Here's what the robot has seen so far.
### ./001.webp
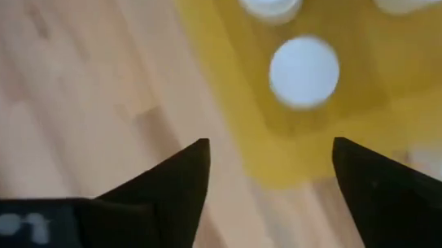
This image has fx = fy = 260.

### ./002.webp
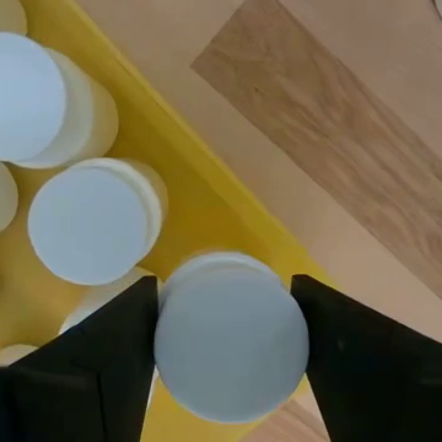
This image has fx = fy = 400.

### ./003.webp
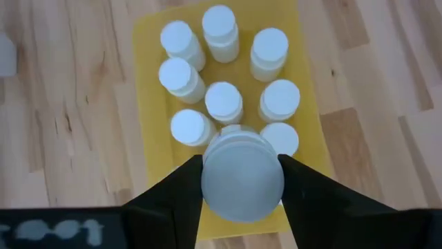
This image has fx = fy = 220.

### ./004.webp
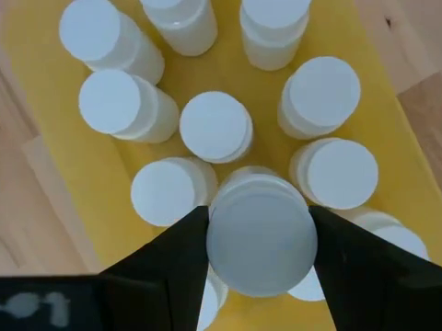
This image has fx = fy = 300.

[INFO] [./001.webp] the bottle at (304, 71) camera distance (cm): 13.6
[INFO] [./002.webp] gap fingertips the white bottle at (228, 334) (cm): 2.0
